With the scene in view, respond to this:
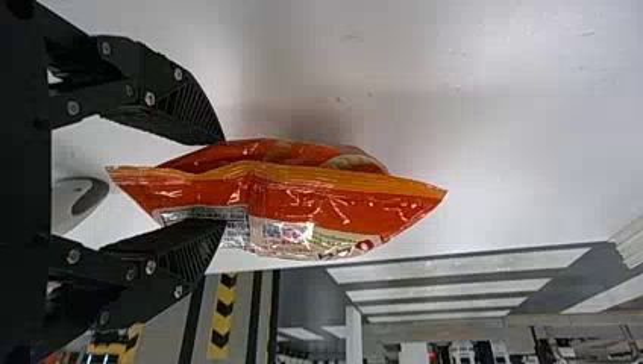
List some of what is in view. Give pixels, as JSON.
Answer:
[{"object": "orange bag", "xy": [304, 200]}]

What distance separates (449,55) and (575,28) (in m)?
0.076

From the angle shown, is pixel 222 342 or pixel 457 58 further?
pixel 222 342

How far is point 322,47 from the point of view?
215 millimetres

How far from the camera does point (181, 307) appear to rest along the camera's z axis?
2303 millimetres

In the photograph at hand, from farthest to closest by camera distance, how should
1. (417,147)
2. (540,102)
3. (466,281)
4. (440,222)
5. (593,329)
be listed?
(593,329) > (466,281) > (440,222) > (417,147) > (540,102)

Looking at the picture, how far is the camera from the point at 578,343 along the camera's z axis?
7.489 meters

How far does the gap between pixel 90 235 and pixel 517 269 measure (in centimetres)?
360.4

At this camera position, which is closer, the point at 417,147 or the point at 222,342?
the point at 417,147

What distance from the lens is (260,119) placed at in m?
0.274

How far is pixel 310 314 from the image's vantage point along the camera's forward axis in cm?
515.3

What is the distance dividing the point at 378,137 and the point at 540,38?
13.5cm

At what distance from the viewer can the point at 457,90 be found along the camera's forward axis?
247mm

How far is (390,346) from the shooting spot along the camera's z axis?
327.51 inches

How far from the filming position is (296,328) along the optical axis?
6452 mm

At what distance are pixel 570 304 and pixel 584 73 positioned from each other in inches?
228.93

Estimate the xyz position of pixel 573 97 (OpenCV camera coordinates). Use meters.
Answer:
(0.192, -0.064, 0.254)

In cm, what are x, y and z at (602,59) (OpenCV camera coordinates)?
(18.9, -8.3, 22.4)
